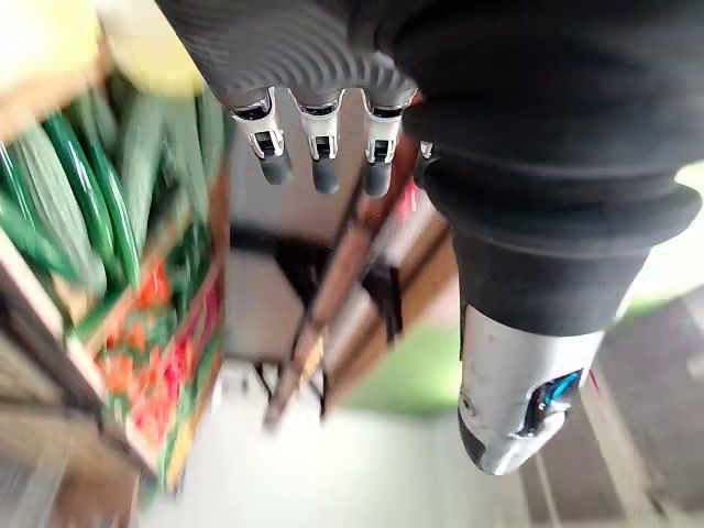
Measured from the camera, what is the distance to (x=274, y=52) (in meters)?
0.078

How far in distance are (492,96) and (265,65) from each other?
5.9 cm

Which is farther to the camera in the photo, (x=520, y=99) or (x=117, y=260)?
(x=117, y=260)

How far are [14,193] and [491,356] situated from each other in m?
0.453

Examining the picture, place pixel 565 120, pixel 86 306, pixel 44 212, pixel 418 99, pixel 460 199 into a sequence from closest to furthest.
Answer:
pixel 565 120
pixel 460 199
pixel 418 99
pixel 44 212
pixel 86 306

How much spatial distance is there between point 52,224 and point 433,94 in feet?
1.527

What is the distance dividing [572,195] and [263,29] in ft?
0.232

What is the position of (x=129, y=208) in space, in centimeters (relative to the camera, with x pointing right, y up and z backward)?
(-31.4, 8.9, -45.1)

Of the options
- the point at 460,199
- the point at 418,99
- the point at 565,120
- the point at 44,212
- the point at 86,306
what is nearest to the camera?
the point at 565,120

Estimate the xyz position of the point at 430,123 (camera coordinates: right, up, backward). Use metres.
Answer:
(0.013, 0.028, -0.062)

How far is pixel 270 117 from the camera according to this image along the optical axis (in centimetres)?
13.4

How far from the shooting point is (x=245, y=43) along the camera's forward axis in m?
0.077

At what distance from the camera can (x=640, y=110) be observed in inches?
1.81

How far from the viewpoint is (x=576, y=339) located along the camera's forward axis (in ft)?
0.260

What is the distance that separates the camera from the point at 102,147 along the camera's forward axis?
0.405 meters

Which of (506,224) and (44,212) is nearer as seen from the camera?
(506,224)

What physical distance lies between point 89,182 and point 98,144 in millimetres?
47

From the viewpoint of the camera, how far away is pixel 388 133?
15.4cm

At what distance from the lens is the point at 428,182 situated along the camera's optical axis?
7.6cm

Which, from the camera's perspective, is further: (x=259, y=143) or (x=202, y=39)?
(x=259, y=143)

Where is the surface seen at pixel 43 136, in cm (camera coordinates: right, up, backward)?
(-32.1, 13.9, -33.4)

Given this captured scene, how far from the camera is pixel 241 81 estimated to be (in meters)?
0.092

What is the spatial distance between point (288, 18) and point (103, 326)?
596 mm
